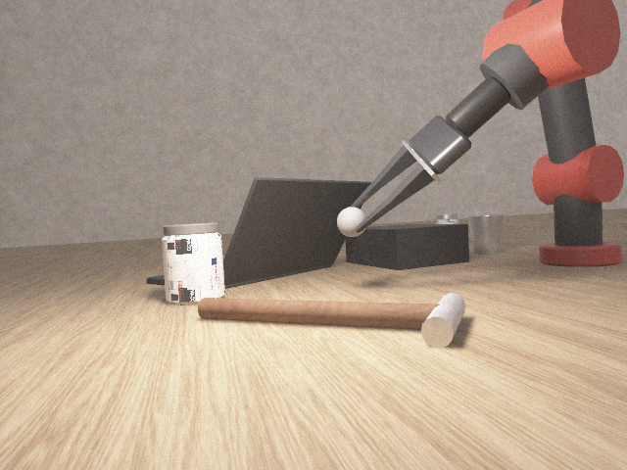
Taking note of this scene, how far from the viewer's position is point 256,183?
0.685 m

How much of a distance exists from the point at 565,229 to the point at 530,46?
0.430 m

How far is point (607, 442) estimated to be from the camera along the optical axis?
0.220 meters

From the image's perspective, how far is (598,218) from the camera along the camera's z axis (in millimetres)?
817

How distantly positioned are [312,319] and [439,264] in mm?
520

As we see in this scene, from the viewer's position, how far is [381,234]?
93.2 cm

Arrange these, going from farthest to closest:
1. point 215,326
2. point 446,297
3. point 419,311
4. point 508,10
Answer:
1. point 508,10
2. point 215,326
3. point 446,297
4. point 419,311

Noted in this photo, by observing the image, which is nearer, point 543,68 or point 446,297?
point 446,297

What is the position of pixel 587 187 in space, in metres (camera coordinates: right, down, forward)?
(0.473, -0.082, 0.784)

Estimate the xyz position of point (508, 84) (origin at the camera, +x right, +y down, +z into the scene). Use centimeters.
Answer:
(23.1, -17.8, 53.8)

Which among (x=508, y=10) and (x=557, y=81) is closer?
(x=557, y=81)

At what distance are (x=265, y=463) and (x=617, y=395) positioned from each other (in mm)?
213

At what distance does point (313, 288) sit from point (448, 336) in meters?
0.369

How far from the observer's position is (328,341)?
1.385 ft

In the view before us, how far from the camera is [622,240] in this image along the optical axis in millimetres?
1252

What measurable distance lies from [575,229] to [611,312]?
1.313 feet

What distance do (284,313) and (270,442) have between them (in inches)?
9.91

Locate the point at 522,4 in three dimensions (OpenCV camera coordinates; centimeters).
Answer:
(36.9, -40.7, 80.0)

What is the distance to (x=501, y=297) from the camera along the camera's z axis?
0.578 m

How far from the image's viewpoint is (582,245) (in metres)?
0.818

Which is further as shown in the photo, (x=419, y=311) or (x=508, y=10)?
(x=508, y=10)

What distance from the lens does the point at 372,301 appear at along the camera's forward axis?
1.967ft

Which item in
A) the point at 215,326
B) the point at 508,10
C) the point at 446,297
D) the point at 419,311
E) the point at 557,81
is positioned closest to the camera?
the point at 419,311
